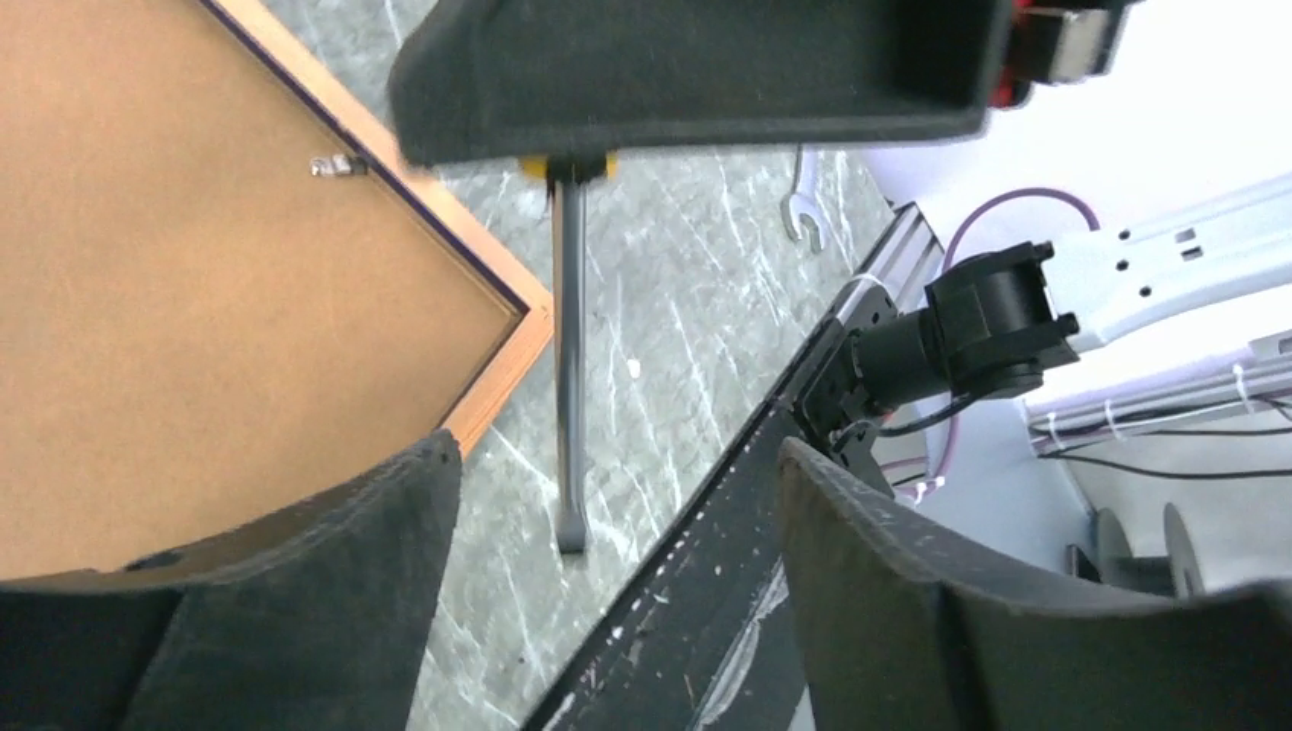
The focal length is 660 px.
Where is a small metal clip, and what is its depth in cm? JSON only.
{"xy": [338, 166], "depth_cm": 26.4}
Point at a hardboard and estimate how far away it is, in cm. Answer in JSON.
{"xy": [267, 316], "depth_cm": 22.9}
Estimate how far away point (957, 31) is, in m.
0.089
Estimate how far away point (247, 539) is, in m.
0.085
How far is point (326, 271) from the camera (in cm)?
24.8
